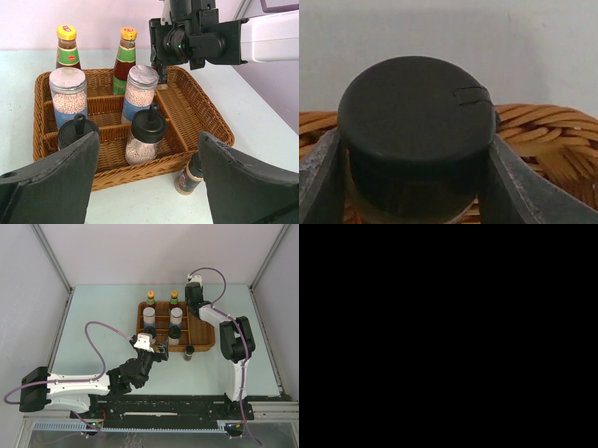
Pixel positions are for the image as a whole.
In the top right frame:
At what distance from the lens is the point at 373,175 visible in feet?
0.392

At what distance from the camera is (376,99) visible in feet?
0.409

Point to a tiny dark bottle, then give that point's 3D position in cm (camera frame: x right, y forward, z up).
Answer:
(417, 112), at (-0.8, 12.3, 0.0)

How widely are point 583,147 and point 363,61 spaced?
11.6 centimetres

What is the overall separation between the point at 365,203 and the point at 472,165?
31mm

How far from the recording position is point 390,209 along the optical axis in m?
0.128

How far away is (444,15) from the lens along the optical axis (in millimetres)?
262

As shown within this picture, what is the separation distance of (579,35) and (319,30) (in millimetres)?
141

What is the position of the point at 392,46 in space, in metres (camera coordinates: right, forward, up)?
(-0.030, 0.254, 0.034)

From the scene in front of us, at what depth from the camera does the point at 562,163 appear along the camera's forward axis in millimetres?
223

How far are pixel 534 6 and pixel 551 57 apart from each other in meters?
0.030

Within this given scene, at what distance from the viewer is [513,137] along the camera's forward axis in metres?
0.196

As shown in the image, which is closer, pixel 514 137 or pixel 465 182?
pixel 465 182

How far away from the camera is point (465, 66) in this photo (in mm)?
260

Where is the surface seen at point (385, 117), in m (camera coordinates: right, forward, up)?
(-0.016, 0.121, -0.001)

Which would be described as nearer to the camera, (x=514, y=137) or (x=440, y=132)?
(x=440, y=132)

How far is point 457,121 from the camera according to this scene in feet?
0.401
